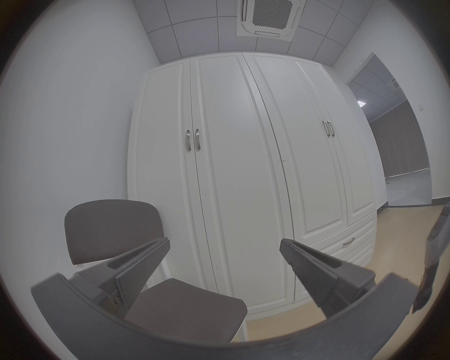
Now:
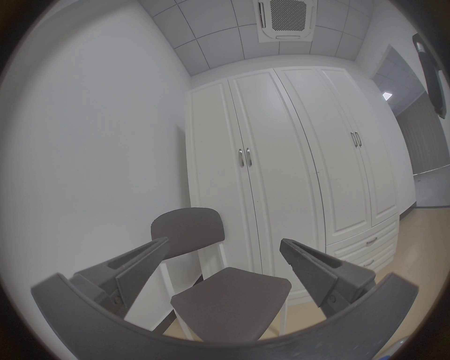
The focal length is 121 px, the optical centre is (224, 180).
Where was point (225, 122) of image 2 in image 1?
[177, 101]
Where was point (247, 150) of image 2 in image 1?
[197, 132]
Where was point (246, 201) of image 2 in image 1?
[191, 194]
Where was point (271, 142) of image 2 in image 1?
[227, 124]
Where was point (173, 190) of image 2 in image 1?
[116, 182]
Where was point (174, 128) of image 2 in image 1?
[128, 112]
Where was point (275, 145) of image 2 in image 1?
[232, 127]
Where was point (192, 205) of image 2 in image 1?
[129, 199]
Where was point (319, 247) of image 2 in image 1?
hidden
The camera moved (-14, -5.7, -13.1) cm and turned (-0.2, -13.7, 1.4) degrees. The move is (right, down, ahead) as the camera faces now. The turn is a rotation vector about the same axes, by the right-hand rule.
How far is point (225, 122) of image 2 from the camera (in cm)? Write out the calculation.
In image 1: (177, 101)
Lens distortion: too large to triangulate
Depth ~ 77.5 cm
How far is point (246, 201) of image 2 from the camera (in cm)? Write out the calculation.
In image 1: (191, 194)
Lens distortion: small
Corrected for the turn = (191, 194) rotated by (0.2, 13.7, -1.4) degrees = (221, 194)
Disparity in x = 221 - 246 = -25 px
Pixels from centre = 221 - 224 = -3 px
Depth = (focal length * move right - pixels from centre * move ahead) / disparity = (121 * (-14) - (-3) * (-13.1)) / (-25) = (-1694 - 39.3) / (-25) = -1733.3 / (-25) = 69.3 cm
